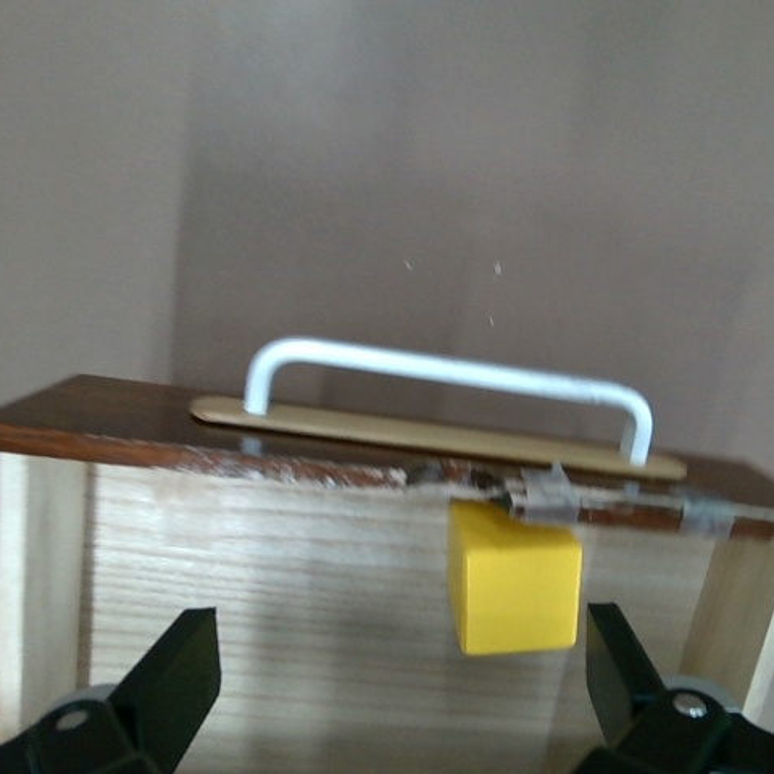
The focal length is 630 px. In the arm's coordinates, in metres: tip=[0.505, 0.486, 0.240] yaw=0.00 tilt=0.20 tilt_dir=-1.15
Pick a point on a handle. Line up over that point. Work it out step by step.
Handle: pixel (479, 374)
Where the gripper would land: (392, 372)
Offset right in the image: about 0.033 m
Offset up in the image: about 0.039 m
Image right, in the arm's axes = (cos(yaw), sin(yaw)) = (cos(0.00), sin(0.00)) = (1.000, 0.000)
Image up, in the arm's axes = (-sin(yaw), cos(yaw)) = (0.000, 1.000)
Move = offset right * image right + offset up * image up = 0.033 * (1.000, 0.000) + 0.039 * (0.000, 1.000) = (0.033, 0.039) m
New position = tip + move = (0.505, 0.486) + (0.033, 0.039) = (0.538, 0.525) m
Distance to move = sqrt(0.033^2 + 0.039^2) = 0.051 m
Already lined up (within 0.02 m)? 0.051 >= 0.02, so no
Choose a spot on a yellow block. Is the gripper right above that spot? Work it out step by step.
Yellow block: pixel (515, 573)
Where the gripper would land: (392, 372)
Offset right in the image: about 0.044 m
Offset up in the image: about -0.036 m
Image right, in the arm's axes = (cos(yaw), sin(yaw)) = (cos(0.00), sin(0.00)) = (1.000, 0.000)
Image up, in the arm's axes = (-sin(yaw), cos(yaw)) = (0.000, 1.000)
Move = offset right * image right + offset up * image up = 0.044 * (1.000, 0.000) + (-0.036) * (0.000, 1.000) = (0.044, -0.036) m
New position = tip + move = (0.505, 0.486) + (0.044, -0.036) = (0.549, 0.450) m
Distance to move = sqrt(0.044^2 + (-0.036)^2) = 0.057 m
Lined up (within 0.02 m)? 0.057 >= 0.02, so no
